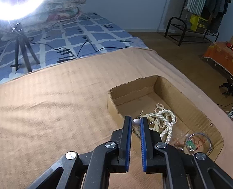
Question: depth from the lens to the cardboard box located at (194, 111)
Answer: Approximately 27.5 centimeters

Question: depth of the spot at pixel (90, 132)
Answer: Approximately 27.9 centimeters

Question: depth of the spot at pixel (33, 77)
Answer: Approximately 37.9 centimeters

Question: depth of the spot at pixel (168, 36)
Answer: Approximately 183.4 centimeters

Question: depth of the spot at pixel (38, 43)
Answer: Approximately 59.6 centimeters

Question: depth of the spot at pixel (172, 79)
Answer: Approximately 43.9 centimeters

